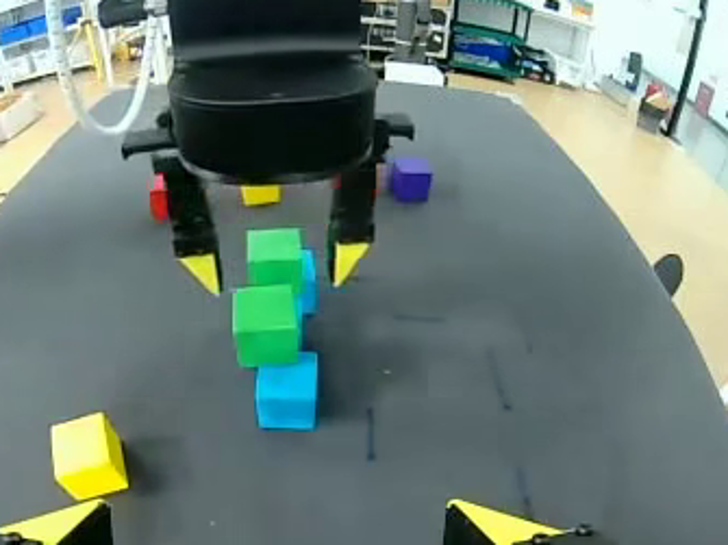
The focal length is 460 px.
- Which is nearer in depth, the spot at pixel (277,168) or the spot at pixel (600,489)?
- The spot at pixel (277,168) is nearer the lens.
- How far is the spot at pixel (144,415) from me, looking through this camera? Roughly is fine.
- The depth is 22 cm.
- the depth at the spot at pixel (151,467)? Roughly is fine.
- The spot at pixel (151,467) sits about 20 cm away.
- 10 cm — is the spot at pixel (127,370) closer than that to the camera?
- no
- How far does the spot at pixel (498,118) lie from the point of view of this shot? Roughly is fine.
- 63 cm.
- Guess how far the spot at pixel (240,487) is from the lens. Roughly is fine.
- It's 20 cm away.
